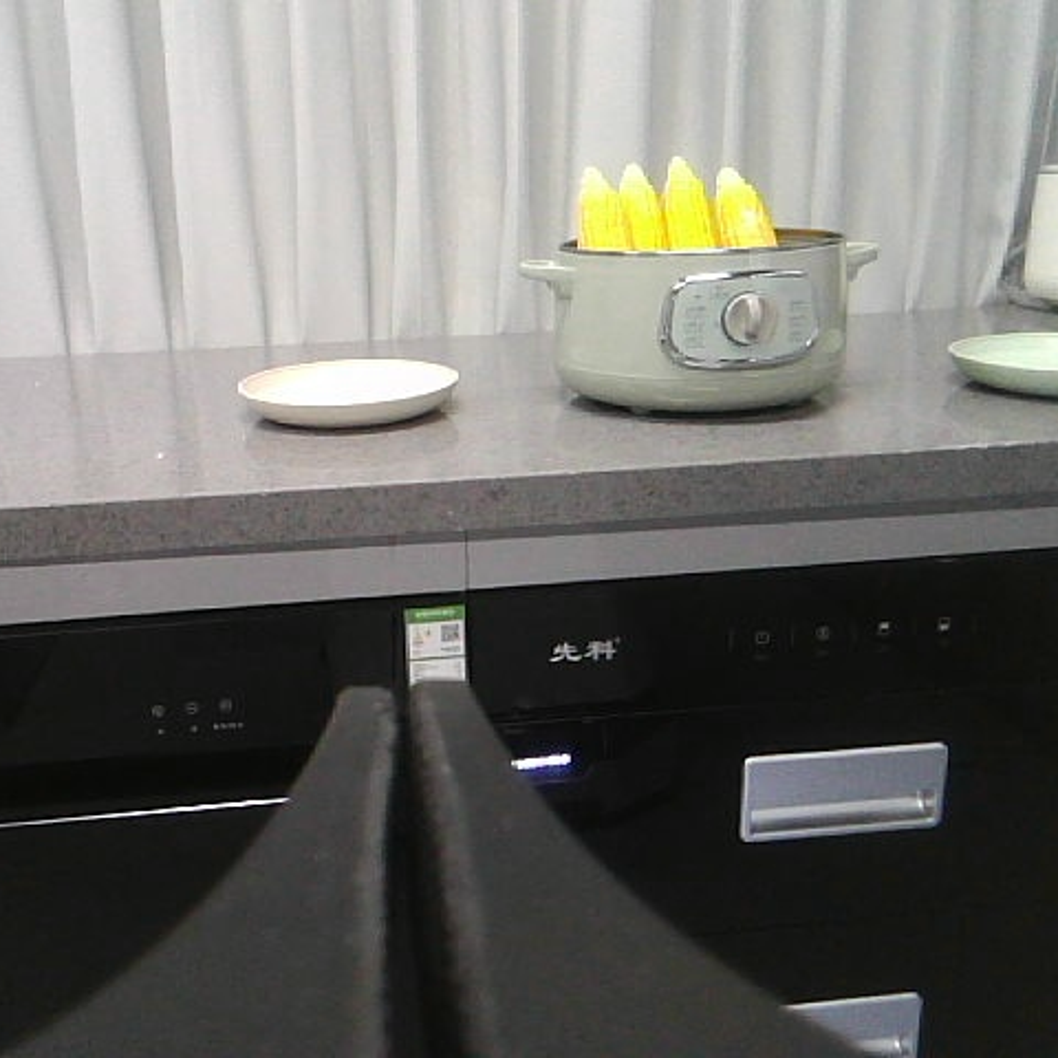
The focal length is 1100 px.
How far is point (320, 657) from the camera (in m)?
0.79
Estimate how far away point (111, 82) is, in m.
1.28
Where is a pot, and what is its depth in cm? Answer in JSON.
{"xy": [660, 329], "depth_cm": 85.5}
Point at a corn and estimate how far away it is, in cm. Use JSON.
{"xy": [743, 221], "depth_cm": 93.5}
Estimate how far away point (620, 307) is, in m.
0.87
